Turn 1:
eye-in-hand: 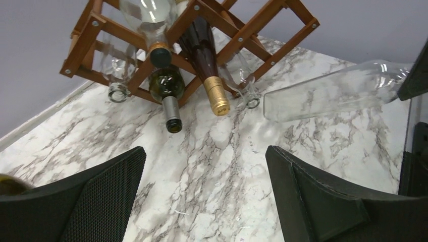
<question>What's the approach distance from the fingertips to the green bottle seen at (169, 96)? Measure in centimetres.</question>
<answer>22.8</answer>
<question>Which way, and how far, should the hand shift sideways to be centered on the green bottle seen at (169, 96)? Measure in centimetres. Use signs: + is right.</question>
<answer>-7.9</answer>
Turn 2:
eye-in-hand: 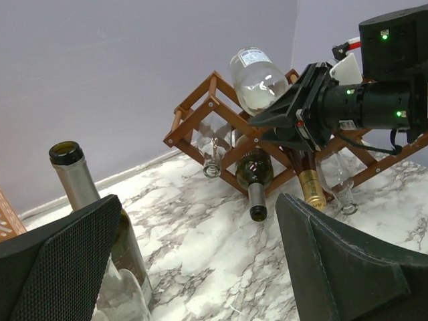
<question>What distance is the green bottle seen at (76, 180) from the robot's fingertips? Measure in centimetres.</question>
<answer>17.1</answer>
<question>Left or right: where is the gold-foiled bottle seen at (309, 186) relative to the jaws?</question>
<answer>right</answer>
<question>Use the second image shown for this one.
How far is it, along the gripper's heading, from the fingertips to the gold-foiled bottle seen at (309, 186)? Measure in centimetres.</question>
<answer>17.1</answer>
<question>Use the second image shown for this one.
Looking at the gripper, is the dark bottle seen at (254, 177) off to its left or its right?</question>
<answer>right</answer>
